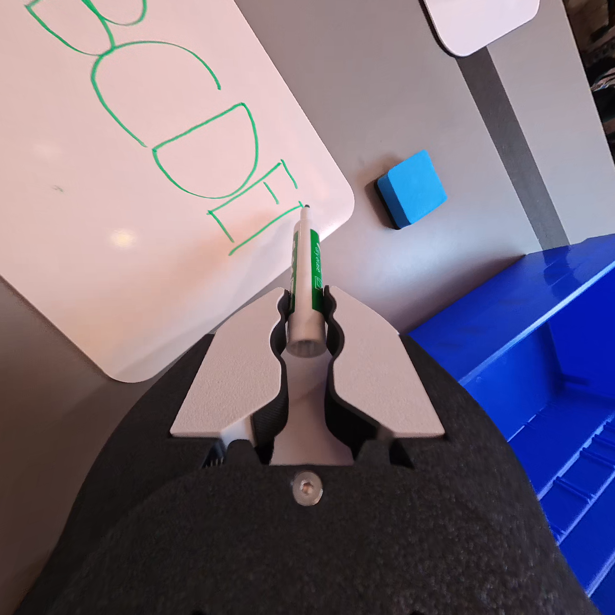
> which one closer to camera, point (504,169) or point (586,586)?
point (586,586)
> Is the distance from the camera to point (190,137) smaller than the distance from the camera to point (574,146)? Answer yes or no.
Yes.
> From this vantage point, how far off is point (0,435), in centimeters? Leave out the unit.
15.5
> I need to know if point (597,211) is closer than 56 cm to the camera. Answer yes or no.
Yes.
